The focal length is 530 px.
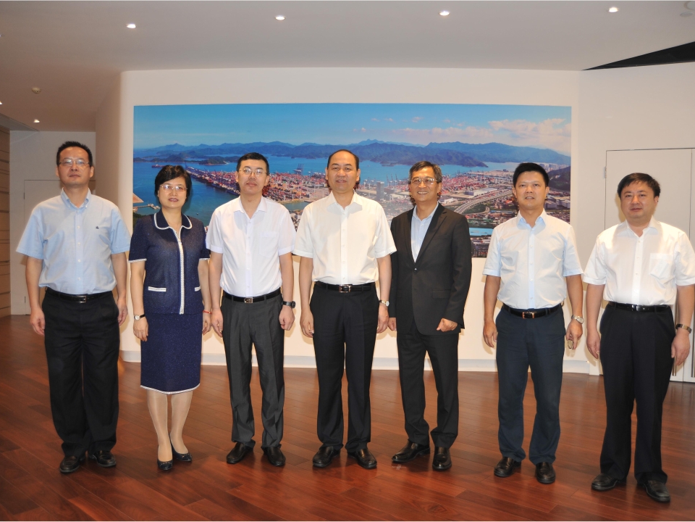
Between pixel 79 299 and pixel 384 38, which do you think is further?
pixel 384 38

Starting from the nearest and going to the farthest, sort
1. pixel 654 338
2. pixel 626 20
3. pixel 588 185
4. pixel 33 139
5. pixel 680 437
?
pixel 654 338 → pixel 680 437 → pixel 626 20 → pixel 588 185 → pixel 33 139

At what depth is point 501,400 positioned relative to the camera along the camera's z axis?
3.24 metres

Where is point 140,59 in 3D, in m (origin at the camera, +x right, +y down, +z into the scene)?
(-2.22, -2.15, 5.70)

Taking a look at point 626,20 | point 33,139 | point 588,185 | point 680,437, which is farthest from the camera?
point 33,139

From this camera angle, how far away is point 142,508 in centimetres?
272

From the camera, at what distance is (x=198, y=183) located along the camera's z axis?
615cm

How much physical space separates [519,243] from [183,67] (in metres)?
4.51

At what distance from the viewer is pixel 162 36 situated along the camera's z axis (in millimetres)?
5013

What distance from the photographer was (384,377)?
223 inches

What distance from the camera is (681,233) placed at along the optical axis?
294cm

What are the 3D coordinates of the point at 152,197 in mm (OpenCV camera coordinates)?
(-2247, -729, 6131)

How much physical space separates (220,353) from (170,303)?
308 cm

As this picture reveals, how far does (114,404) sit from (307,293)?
140 centimetres

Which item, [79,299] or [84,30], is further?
[84,30]

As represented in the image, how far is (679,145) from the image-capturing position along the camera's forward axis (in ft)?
18.3

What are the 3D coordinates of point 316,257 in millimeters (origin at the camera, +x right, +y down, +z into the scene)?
(-198, -20, 3340)

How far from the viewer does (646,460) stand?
2.93 m

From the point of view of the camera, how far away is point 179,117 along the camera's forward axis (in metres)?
6.10

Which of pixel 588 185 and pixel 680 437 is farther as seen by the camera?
pixel 588 185

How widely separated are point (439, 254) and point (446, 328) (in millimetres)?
453

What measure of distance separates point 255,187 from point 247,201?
0.37 feet

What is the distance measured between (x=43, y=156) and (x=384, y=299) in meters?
9.02
